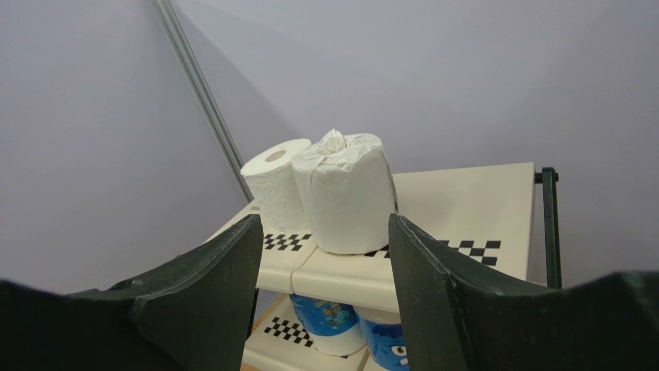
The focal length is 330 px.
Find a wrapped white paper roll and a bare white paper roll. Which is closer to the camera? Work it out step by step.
Wrapped white paper roll: pixel (344, 193), depth ≈ 33.7 cm
Bare white paper roll: pixel (275, 186), depth ≈ 44.4 cm
Comparison: 33.7 < 44.4
Closer to the camera: wrapped white paper roll
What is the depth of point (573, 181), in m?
0.540
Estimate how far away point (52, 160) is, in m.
0.661
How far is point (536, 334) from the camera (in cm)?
4.7
